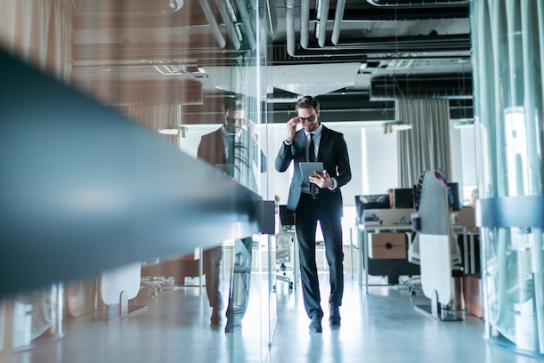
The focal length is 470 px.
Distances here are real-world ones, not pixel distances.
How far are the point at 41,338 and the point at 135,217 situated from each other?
0.28 ft

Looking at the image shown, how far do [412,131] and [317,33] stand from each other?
432 centimetres

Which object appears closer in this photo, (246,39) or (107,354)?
(107,354)

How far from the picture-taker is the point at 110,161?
10.0 inches

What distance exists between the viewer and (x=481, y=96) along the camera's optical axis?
8.96ft

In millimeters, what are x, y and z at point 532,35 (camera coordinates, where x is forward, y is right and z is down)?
(2433, 1358, -762)

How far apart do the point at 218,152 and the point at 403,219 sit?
4.94 meters

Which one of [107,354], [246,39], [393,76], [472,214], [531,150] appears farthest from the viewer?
[393,76]

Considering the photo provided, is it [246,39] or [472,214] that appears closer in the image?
[246,39]

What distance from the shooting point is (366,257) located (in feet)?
16.4

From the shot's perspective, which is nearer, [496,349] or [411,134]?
[496,349]

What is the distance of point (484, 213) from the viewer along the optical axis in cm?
266

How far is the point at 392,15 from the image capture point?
5.67m

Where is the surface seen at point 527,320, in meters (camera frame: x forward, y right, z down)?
(2.37, 1.30, 0.71)

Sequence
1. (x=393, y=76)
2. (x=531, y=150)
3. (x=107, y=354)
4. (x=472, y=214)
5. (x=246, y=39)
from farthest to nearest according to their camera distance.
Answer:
1. (x=393, y=76)
2. (x=472, y=214)
3. (x=531, y=150)
4. (x=246, y=39)
5. (x=107, y=354)

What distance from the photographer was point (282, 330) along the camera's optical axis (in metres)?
2.89

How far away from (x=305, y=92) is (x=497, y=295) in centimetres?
550

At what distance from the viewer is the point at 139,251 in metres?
0.31

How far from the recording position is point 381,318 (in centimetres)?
330

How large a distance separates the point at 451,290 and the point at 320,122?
154 cm

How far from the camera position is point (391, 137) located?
386 inches

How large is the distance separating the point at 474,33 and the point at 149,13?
2842 millimetres

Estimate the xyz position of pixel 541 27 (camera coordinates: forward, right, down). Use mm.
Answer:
(2401, 1386, -794)
